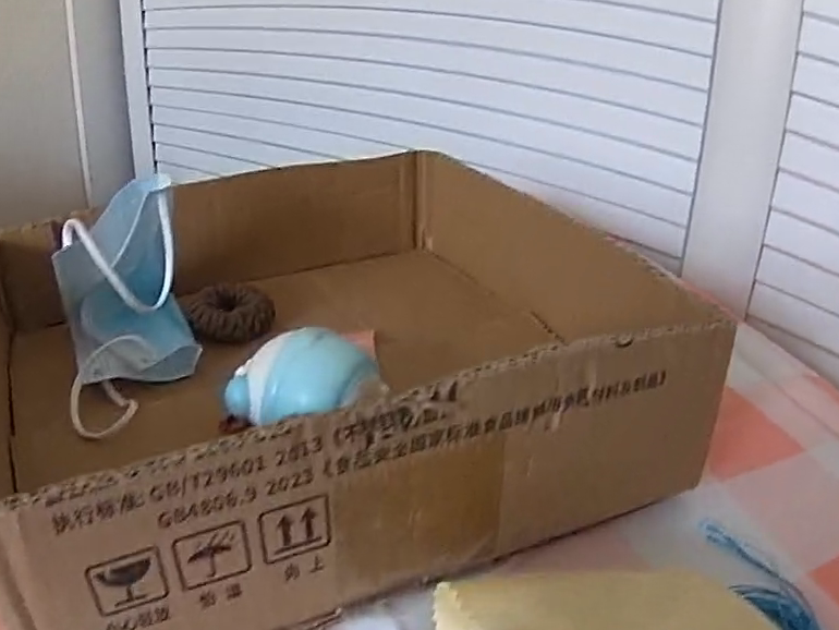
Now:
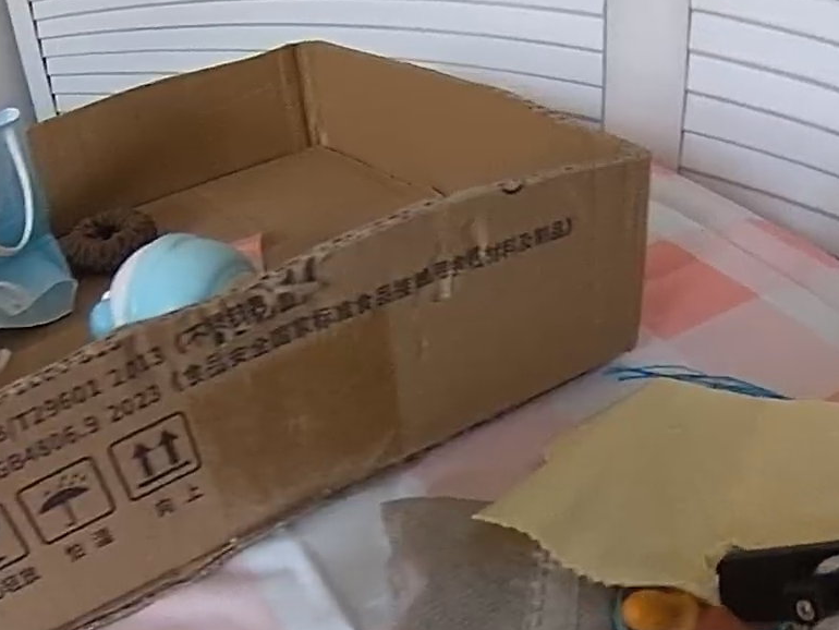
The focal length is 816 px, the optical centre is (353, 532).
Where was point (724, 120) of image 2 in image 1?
[793, 276]
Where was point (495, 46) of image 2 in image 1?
[591, 174]
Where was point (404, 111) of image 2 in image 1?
[515, 237]
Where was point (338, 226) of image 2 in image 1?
[443, 335]
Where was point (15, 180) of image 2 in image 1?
[159, 242]
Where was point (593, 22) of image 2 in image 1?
[686, 165]
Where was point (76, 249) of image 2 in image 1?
[199, 315]
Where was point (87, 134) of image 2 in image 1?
[217, 206]
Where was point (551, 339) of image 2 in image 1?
[630, 472]
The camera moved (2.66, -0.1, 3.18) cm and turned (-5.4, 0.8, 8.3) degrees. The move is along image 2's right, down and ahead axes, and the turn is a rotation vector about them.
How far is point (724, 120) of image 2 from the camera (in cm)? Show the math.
In image 1: (793, 276)
Lens distortion: too large to triangulate
Depth ≈ 37.5 cm
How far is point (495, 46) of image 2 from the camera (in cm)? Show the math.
In image 1: (591, 174)
Lens distortion: too large to triangulate
Depth ≈ 47.1 cm
